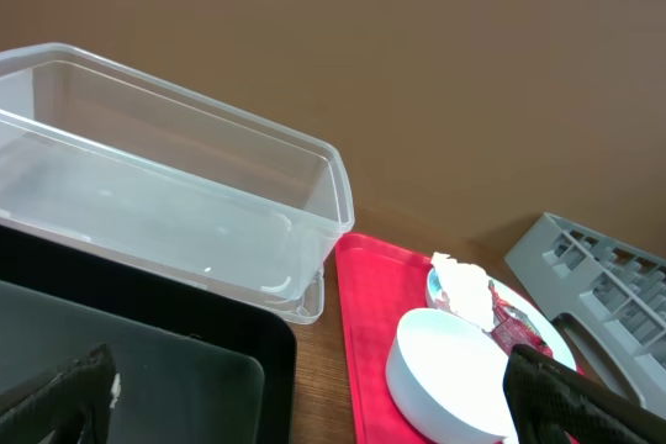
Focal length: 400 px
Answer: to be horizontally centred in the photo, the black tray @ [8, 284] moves right.
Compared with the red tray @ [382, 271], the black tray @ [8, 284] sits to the left in the photo.
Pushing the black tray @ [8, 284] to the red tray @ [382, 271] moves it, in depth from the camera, farther
